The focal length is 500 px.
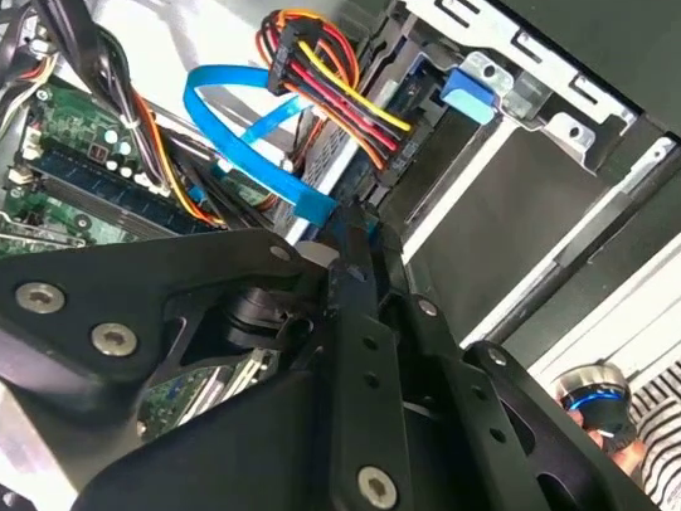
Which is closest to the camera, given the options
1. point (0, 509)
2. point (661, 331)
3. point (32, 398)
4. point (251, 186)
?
point (32, 398)

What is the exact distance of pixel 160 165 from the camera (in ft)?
0.834

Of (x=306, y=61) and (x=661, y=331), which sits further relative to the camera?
(x=661, y=331)

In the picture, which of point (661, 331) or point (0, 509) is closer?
point (0, 509)

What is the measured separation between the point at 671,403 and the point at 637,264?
46.4 centimetres

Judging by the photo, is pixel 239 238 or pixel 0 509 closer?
pixel 239 238

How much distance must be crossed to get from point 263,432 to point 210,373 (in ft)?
0.862

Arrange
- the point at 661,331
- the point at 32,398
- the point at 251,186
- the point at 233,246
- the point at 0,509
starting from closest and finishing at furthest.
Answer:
the point at 32,398 < the point at 233,246 < the point at 251,186 < the point at 0,509 < the point at 661,331

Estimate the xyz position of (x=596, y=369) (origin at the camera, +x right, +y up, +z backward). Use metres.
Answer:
(0.224, -0.100, -0.438)

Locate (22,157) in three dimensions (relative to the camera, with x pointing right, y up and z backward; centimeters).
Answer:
(-18.6, 5.7, -28.6)

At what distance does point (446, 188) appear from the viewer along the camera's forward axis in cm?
17.7

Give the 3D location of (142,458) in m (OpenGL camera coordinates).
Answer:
(-0.024, -0.025, -0.060)

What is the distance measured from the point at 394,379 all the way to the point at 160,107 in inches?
11.08

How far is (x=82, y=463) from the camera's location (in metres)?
0.066

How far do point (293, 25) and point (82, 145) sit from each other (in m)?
0.210

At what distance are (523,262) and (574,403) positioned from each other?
28.7cm

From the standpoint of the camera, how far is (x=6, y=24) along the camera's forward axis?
0.226 meters

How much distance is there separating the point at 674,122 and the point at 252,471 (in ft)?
0.491

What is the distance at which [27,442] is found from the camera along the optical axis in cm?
6.6

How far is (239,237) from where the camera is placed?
0.108m

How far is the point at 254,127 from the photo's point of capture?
248mm

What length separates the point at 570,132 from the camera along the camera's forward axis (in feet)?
0.540

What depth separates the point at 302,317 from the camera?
0.364 feet
